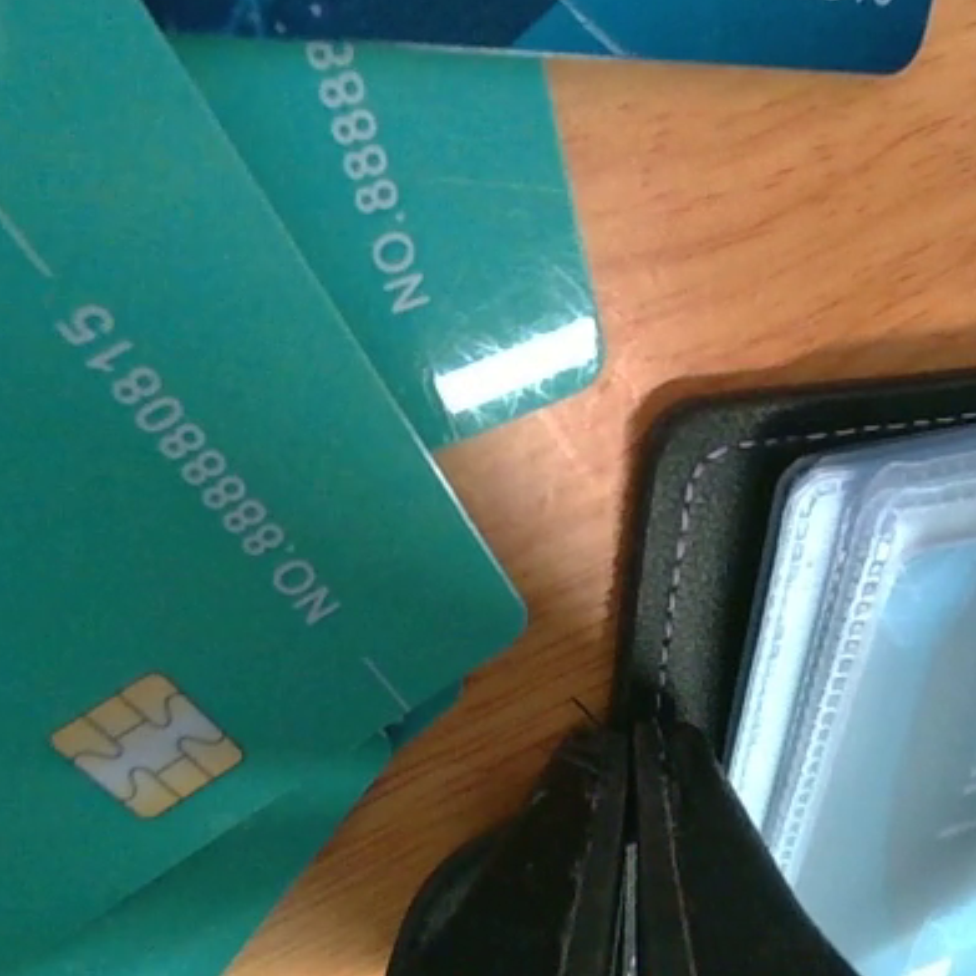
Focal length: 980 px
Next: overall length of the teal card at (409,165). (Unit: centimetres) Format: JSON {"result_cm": 2.9}
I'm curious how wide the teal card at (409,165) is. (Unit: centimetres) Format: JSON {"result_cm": 1.9}
